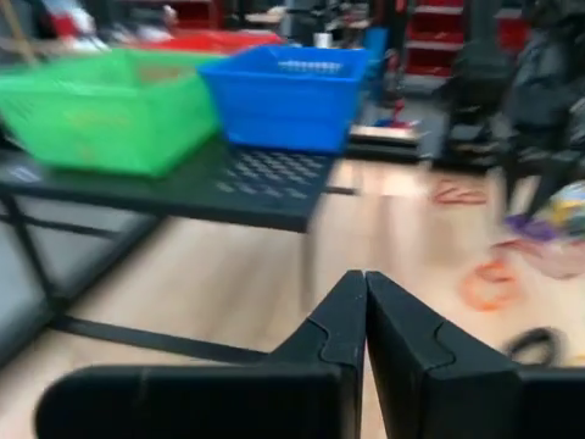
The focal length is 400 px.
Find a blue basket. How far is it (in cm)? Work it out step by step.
Location: (284, 89)
Opposite edges: (212, 95), (356, 102)
Apparent size = sqrt((356 - 212)**2 + (102 - 95)**2) = 144 px
Actual size ~ 10.1 cm
Depth = focal length * actual size / apparent size = 400 * 10.1 / 144 = 28.1 cm
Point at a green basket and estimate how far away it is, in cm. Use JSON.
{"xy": [109, 111], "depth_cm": 22.6}
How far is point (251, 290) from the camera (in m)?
0.371
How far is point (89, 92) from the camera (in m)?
0.218
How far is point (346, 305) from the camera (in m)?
0.082
